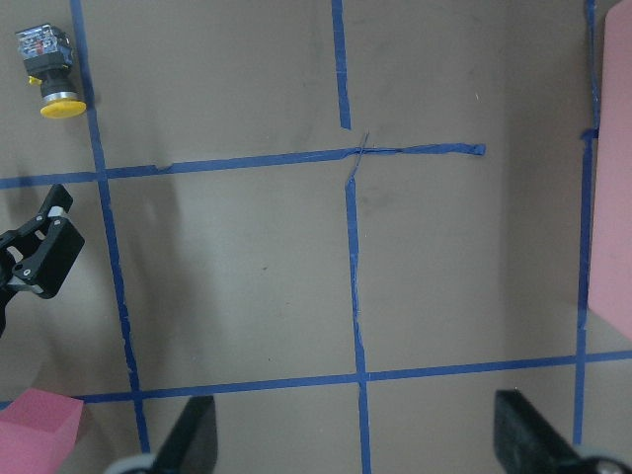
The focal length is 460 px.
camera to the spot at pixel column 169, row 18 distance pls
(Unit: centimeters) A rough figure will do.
42 cm
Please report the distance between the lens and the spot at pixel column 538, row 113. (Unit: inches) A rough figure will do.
18 in
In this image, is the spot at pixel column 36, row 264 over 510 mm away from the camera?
no
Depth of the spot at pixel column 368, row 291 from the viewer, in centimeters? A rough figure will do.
48 cm
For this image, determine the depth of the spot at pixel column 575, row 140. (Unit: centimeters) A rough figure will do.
45 cm
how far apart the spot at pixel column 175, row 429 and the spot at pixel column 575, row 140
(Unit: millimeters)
462 mm
